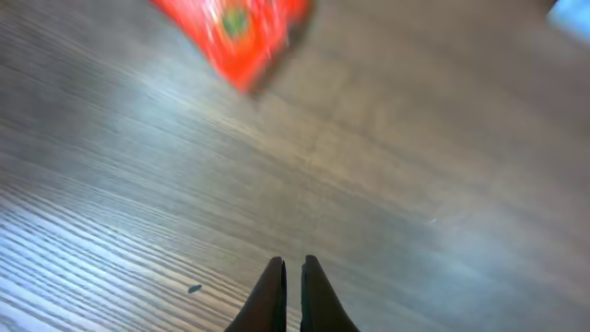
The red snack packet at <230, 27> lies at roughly 0.258 m from the camera.
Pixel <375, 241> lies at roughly 0.288 m from the camera.
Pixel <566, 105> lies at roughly 0.300 m from the camera.
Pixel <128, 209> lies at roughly 0.266 m from the camera.
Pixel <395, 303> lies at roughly 0.292 m from the camera.
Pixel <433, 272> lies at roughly 0.295 m from the camera.
